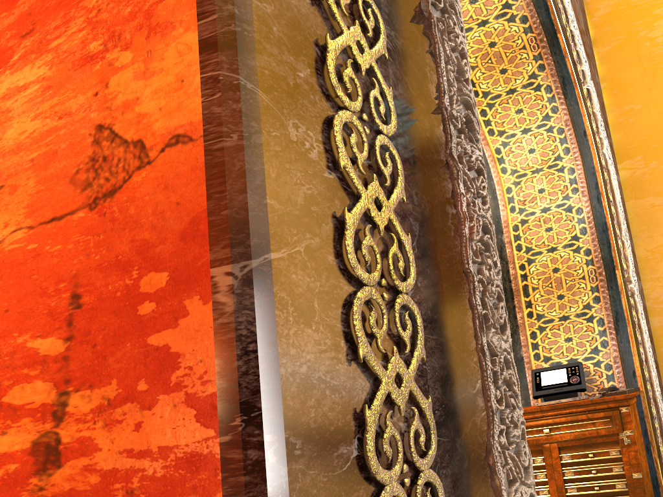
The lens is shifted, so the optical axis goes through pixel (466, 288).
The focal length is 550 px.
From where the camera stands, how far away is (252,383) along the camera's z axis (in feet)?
2.36

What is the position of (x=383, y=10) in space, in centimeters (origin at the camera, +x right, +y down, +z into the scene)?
(-20, -67, 132)

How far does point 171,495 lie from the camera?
2.39 ft

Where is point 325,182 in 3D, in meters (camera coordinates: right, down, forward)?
(-0.24, -0.18, 0.95)

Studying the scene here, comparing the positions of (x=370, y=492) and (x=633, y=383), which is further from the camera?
(x=633, y=383)

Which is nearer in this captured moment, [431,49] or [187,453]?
[187,453]

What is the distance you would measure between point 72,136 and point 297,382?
586 millimetres

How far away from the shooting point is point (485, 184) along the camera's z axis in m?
1.42

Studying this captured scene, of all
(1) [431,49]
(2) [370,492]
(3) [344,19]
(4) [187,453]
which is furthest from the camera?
(1) [431,49]

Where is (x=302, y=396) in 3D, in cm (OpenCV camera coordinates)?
(-23, 15, 78)

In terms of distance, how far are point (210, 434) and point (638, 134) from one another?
704cm

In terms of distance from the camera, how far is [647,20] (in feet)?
23.2

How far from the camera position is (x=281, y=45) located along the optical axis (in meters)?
0.91

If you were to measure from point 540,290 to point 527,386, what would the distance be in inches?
34.7

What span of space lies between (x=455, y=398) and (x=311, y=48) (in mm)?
769

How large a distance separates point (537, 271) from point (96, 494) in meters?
4.51

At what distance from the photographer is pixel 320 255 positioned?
2.92ft

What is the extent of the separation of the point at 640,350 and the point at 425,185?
4098 millimetres

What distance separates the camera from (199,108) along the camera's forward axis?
799mm

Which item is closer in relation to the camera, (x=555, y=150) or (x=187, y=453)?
(x=187, y=453)

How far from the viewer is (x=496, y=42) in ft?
15.0

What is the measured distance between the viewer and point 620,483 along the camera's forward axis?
4216 mm

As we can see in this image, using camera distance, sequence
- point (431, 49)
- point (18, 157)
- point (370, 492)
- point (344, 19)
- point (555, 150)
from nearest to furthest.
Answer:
1. point (370, 492)
2. point (18, 157)
3. point (344, 19)
4. point (431, 49)
5. point (555, 150)
